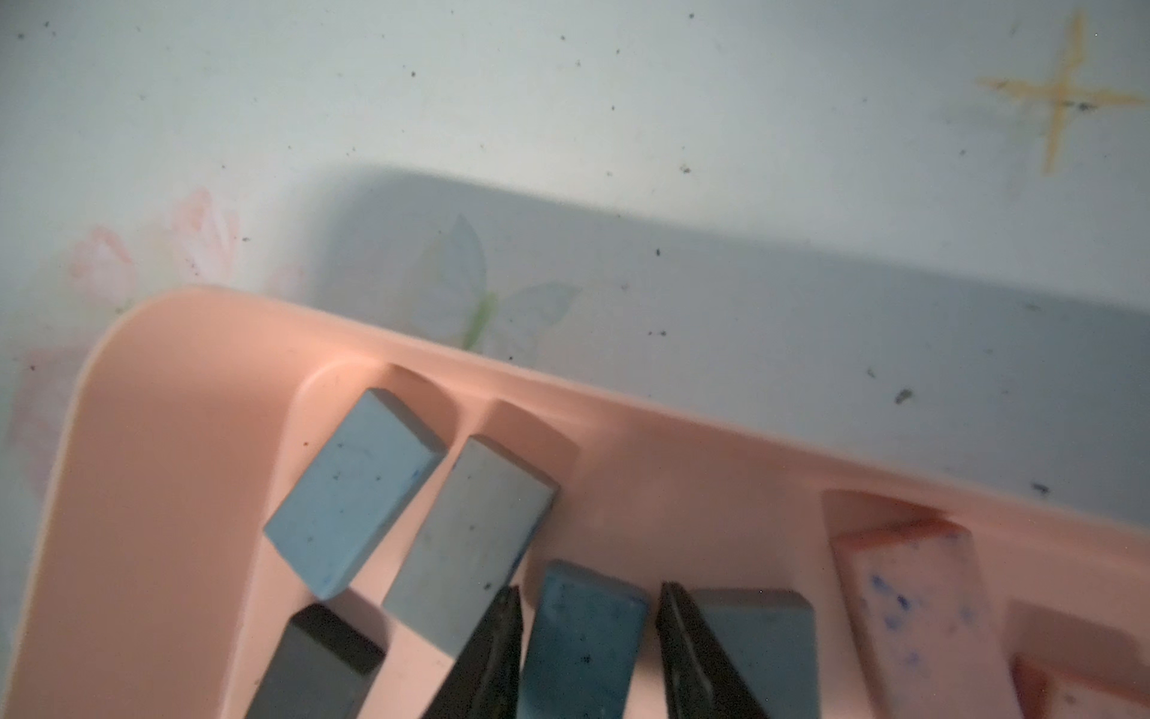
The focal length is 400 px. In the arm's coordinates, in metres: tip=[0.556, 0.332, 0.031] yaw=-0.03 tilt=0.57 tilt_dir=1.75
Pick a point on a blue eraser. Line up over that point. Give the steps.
Blue eraser: pixel (377, 460)
Going straight down, the gripper lands at: (581, 601)
Offset right in the image ≈ -0.053 m
Offset up in the image ≈ 0.029 m
Image right, in the arm's axes = (cos(yaw), sin(yaw)) = (cos(-0.03), sin(-0.03)) = (1.000, -0.030)
Image up, in the arm's axes = (-sin(yaw), cos(yaw)) = (0.030, 1.000)
Move = offset right × image right + offset up × image up = -0.053 × (1.000, -0.030) + 0.029 × (0.030, 1.000) = (-0.052, 0.031) m
New position = tip + move = (0.556, 0.332) + (-0.052, 0.031) = (0.504, 0.363) m
Distance to move = √((-0.052)² + 0.031²) = 0.061 m
Lined up already (within 0.02 m)? 0.061 ≥ 0.02, so no
